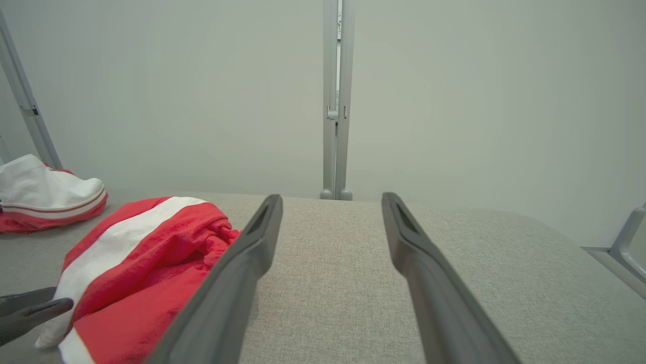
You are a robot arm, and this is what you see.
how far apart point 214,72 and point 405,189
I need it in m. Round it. About 0.66m.
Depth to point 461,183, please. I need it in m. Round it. About 0.76m.
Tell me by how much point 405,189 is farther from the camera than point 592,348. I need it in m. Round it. About 0.57m.
